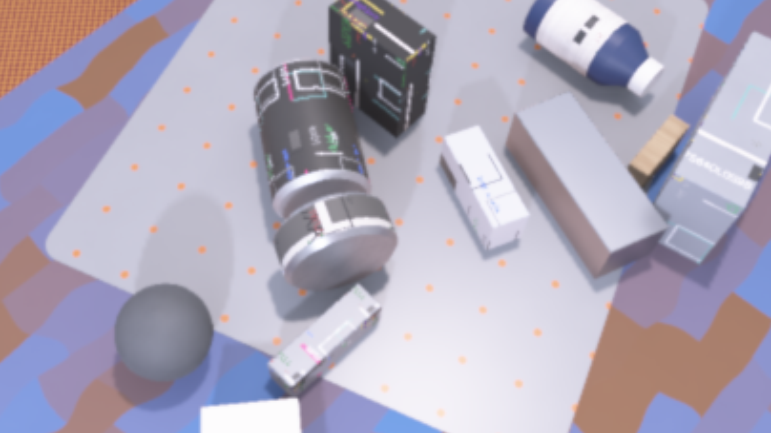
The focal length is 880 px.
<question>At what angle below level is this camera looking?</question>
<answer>61°</answer>
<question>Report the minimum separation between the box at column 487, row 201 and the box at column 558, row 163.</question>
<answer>28 millimetres</answer>
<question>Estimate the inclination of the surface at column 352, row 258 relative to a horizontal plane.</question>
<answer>90°</answer>
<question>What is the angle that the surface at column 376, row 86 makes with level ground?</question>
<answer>90°</answer>
